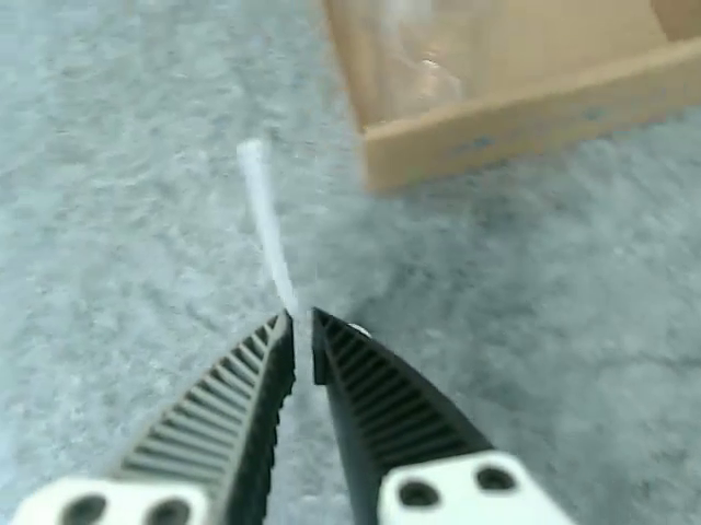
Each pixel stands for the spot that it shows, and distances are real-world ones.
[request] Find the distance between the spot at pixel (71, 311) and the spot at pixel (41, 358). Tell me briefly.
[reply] I get 0.024 m.
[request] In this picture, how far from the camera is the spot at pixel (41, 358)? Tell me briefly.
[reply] 0.218 m or so.
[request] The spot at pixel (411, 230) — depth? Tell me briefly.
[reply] About 0.208 m from the camera.
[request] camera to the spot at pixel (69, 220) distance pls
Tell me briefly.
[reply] Its depth is about 0.230 m.
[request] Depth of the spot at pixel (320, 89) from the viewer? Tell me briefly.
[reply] Somewhere near 0.227 m.
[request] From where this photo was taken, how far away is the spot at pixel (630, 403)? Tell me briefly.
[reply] It's roughly 0.185 m from the lens.
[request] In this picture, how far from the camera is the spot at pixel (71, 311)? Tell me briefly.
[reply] Depth: 0.220 m.
